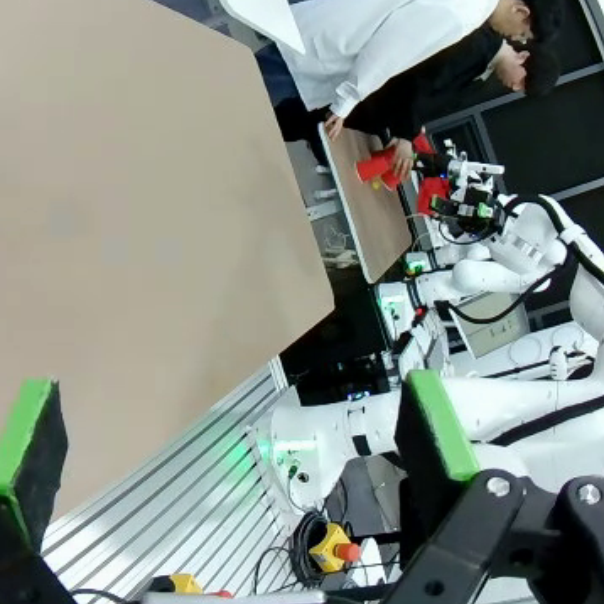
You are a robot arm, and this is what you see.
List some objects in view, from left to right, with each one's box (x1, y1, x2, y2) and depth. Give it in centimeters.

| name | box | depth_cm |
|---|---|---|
| white table | [319, 125, 413, 283] | 235.1 |
| red cup | [356, 147, 393, 182] | 225.5 |

